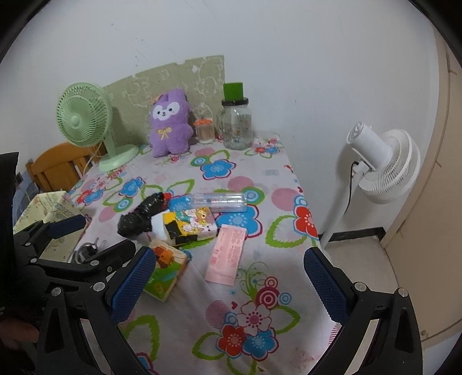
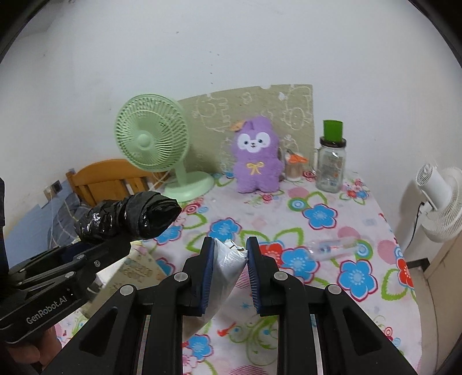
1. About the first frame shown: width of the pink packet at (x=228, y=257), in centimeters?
4.0 centimetres
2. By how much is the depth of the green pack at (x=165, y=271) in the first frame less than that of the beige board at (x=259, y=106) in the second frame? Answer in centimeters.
28.9 centimetres
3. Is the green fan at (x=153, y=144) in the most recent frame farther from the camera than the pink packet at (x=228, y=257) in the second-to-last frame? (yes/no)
yes
